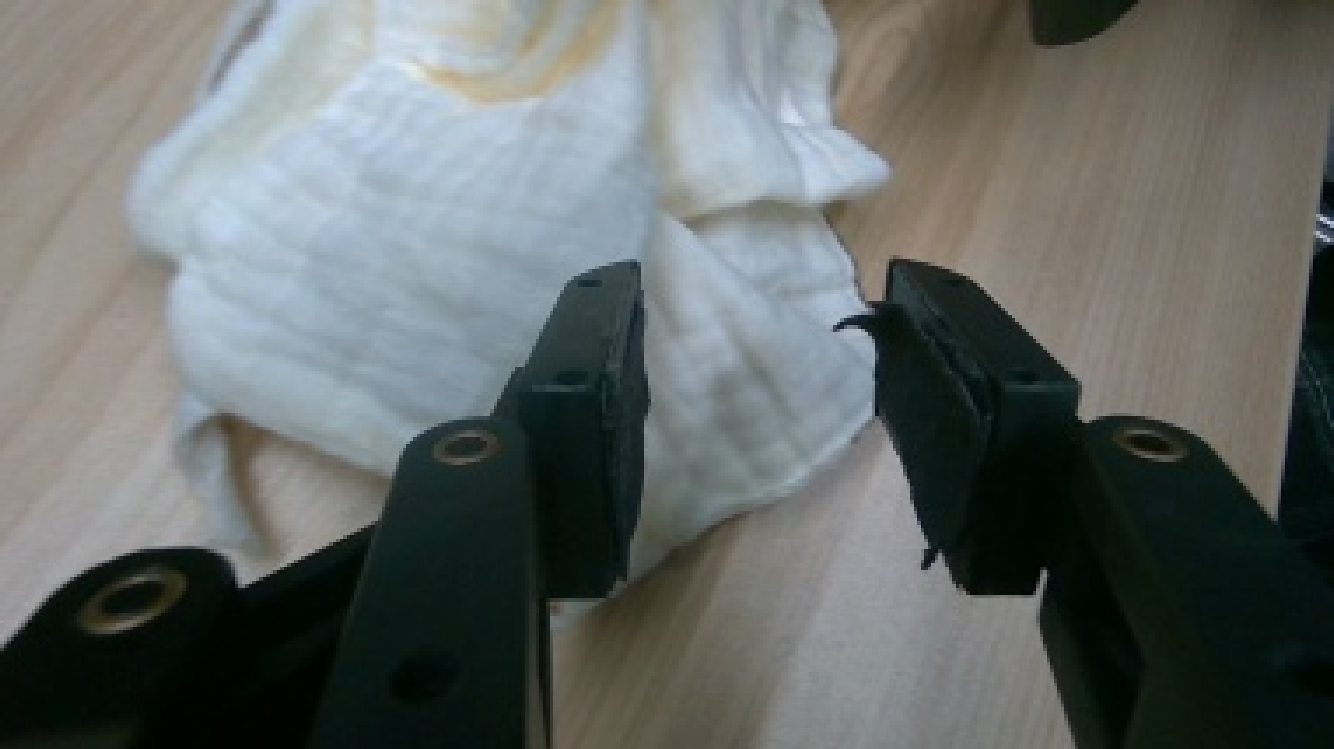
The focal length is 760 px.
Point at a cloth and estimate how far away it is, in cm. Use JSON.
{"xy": [495, 215], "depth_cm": 12.7}
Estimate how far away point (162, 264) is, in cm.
13.9
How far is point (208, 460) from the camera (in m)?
0.131
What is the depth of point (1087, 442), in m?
0.072
